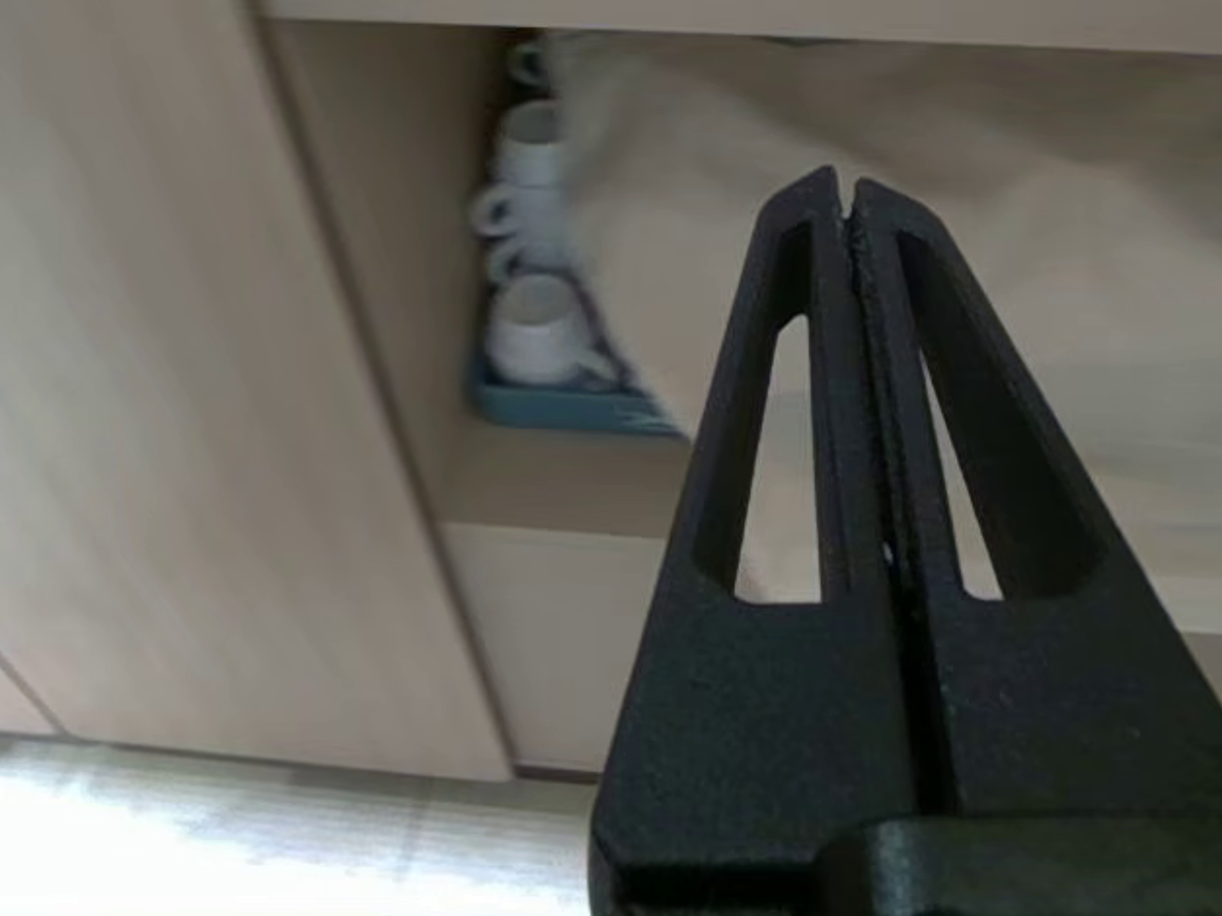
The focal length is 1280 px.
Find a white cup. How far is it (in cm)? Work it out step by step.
Location: (540, 332)
Opposite edges: (552, 275), (552, 384)
Span in the image = 384 − 275 = 109 px
Actual span ≈ 7.3 cm
Distance = focal length × actual span / span in the image = 1280 × 7.3 / 109 = 85.7 cm
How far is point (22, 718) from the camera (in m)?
1.095
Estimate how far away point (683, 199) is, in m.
0.789
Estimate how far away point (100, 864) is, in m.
1.071
